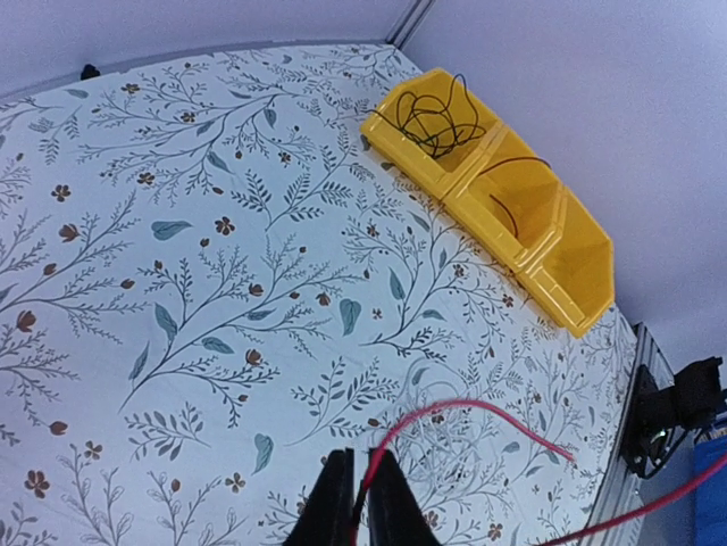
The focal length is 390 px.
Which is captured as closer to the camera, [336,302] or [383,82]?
[336,302]

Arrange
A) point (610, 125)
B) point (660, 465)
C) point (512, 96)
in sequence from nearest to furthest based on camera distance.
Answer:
point (660, 465) → point (610, 125) → point (512, 96)

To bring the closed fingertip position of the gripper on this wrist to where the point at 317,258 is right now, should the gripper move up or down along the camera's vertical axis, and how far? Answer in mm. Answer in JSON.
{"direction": "up", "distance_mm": 59}

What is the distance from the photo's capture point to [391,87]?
54.5cm

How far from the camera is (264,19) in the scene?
44.7 cm

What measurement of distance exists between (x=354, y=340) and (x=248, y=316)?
0.087 metres

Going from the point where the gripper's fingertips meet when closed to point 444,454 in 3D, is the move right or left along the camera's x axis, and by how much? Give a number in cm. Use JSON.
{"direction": "right", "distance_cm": 7.0}

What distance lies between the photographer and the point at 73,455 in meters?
0.171

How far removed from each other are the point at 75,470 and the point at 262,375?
0.474 feet

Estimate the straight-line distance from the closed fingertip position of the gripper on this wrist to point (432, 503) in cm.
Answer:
22.3

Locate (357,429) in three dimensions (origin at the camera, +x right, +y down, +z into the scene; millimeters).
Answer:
(-2, 119, 270)

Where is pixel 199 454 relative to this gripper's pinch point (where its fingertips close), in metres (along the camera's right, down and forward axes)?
(-0.102, 0.066, 0.117)

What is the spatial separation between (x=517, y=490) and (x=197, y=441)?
11.18 inches

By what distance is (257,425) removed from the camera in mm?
238

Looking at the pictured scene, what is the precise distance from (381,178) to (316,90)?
14.8cm

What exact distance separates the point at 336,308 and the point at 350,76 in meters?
0.359

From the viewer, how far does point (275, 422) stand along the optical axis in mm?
245

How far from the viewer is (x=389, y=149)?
0.407 meters

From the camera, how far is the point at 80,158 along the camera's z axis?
0.260 m

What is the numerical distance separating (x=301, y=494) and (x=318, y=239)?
20.8 cm

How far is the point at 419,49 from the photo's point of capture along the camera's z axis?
0.673 m

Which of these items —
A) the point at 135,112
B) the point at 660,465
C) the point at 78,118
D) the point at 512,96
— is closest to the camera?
the point at 78,118

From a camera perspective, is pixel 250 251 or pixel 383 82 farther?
pixel 383 82

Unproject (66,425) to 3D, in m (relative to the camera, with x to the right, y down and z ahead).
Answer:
(-0.180, 0.097, 0.177)

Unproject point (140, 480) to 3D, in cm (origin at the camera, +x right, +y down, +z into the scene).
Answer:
(-13.3, 12.9, 18.5)

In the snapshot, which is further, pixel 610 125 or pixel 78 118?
pixel 610 125

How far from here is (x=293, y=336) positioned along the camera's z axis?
28.4 centimetres
